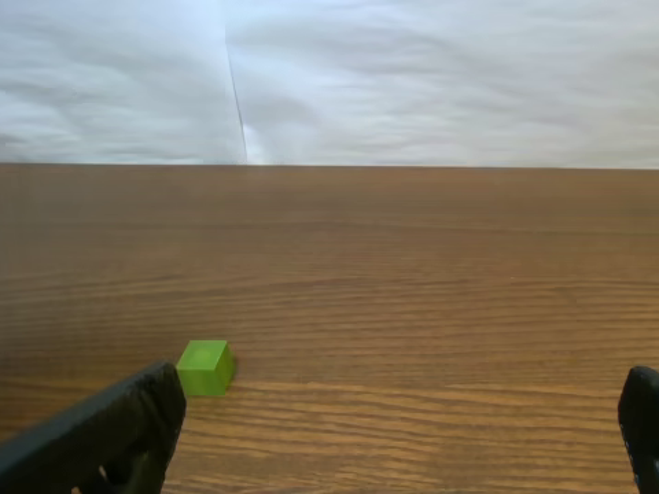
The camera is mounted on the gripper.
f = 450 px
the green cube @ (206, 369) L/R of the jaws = Left.
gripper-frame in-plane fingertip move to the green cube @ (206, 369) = 126 mm left; 128 mm down.
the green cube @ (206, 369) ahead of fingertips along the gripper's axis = 141 mm.
